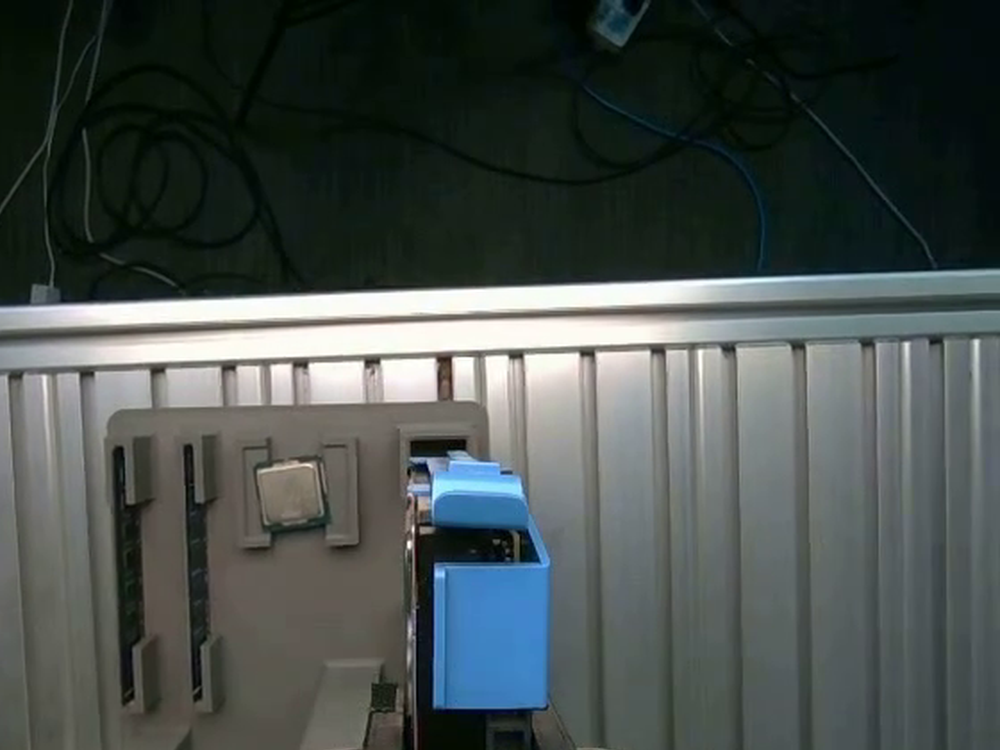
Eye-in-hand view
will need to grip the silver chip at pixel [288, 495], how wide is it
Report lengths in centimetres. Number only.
3.6
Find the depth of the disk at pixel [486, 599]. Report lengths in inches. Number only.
4.5
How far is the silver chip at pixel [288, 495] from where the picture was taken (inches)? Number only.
14.7
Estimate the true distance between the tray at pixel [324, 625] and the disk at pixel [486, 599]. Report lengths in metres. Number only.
0.293
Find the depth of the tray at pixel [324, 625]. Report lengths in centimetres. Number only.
38.9
